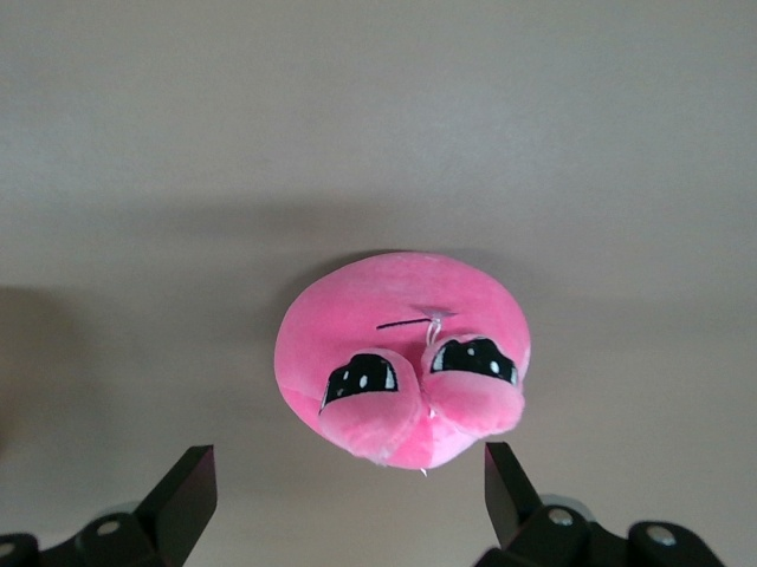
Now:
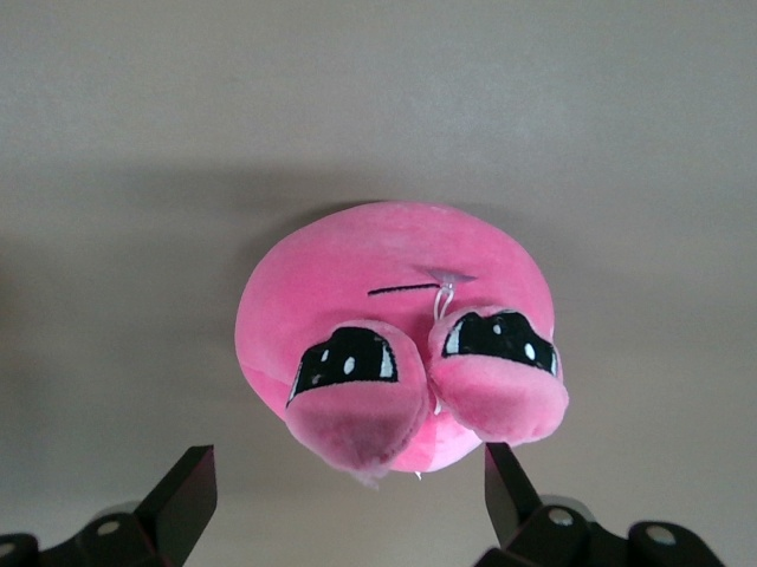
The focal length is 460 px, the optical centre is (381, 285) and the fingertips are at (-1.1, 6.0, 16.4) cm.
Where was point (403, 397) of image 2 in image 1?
[402, 402]
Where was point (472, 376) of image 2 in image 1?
[451, 386]
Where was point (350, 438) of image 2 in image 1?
[365, 432]
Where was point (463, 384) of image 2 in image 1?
[445, 392]
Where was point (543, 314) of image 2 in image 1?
[517, 339]
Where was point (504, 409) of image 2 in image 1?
[474, 409]
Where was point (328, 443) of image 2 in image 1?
[349, 437]
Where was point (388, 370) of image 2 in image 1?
[391, 383]
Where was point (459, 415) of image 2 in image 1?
[444, 415]
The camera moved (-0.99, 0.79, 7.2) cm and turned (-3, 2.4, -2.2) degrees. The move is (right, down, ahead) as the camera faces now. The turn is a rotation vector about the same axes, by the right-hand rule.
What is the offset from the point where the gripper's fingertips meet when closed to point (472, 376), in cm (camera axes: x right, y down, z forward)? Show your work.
Same point in image 1: (451, 386)
Lens distortion: small
Corrected for the turn = (451, 386) rotated by (3, -2.4, 2.2) degrees = (427, 363)
Disparity in x = 427 - 472 = -45 px
Pixels from centre = 427 - 381 = 46 px
Depth = (focal length · move right - pixels from centre · move ahead) / disparity = (460 · (-0.99) - 46 · 7.2) / (-45) = (-455.4 - 331.2) / (-45) = -786.6 / (-45) = 17.5 cm
Right of the camera = (x - centre x) · depth / focal length = (472 - 381) · 17.5 / 460 = 3.5 cm
Down from the camera = (y - centre y) · depth / focal length = (376 - 285) · 17.5 / 460 = 3.5 cm
Offset = (right, down, depth) - fingertips = (3.5, 3.5, 17.5) - (-1.1, 6.0, 16.4) = (4.6, -2.5, 1.1) cm
Between the fingers? no
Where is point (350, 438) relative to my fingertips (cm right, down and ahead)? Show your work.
Same point in image 1: (365, 432)
Lens distortion: small
Corrected for the turn = (365, 432) rotated by (3, -2.4, 2.2) degrees = (341, 405)
Disparity in y = 405 - 438 = -33 px
Pixels from centre = 405 - 285 = 120 px
Depth = (focal length · move down - pixels from centre · move ahead) / disparity = (460 · 0.79 - 120 · 7.2) / (-33) = (363.4 - 864) / (-33) = -500.6 / (-33) = 15.2 cm
Right of the camera = (x - centre x) · depth / focal length = (350 - 381) · 15.2 / 460 = -1.0 cm
Down from the camera = (y - centre y) · depth / focal length = (438 - 285) · 15.2 / 460 = 5.1 cm
Offset = (right, down, depth) - fingertips = (-1.0, 5.1, 15.2) - (-1.1, 6.0, 16.4) = (0.1, -0.9, -1.2) cm
Between the fingers? maybe
